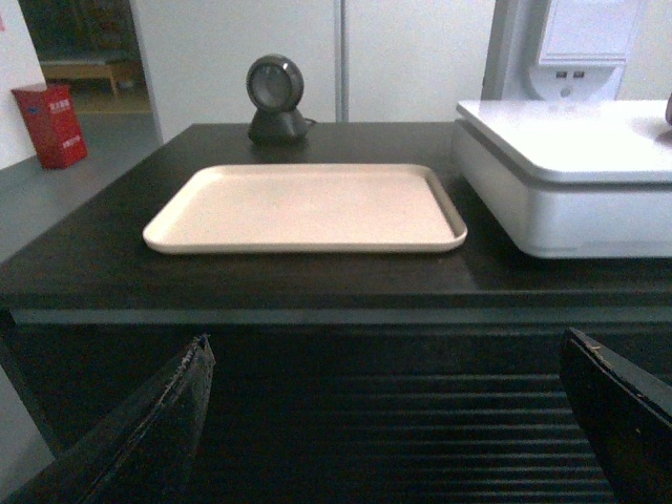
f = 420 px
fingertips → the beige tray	40.5 centimeters
